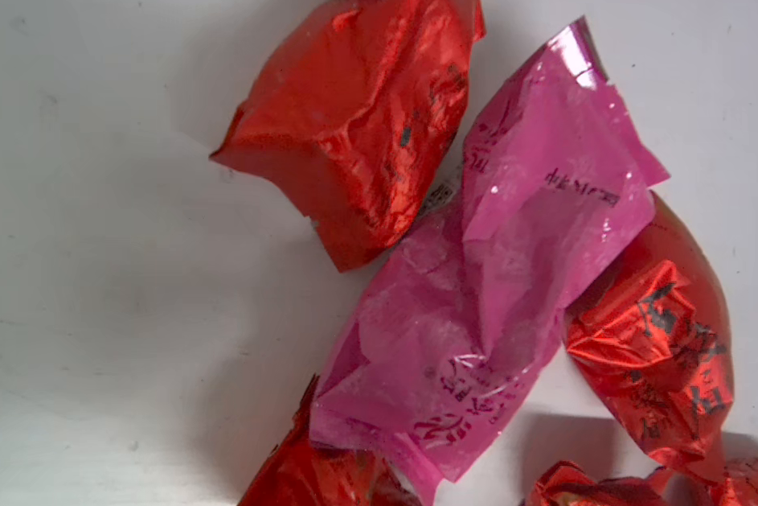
How long is the pink tea bag @ (x=452, y=336) physically, in mm? A rough figure will do. 115 mm
In the real world, how wide is the pink tea bag @ (x=452, y=336), in mm? A rough figure will do. 48 mm
How far into the scene is the pink tea bag @ (x=452, y=336), counting from the camera, in mm? A rough figure will do. 136 mm
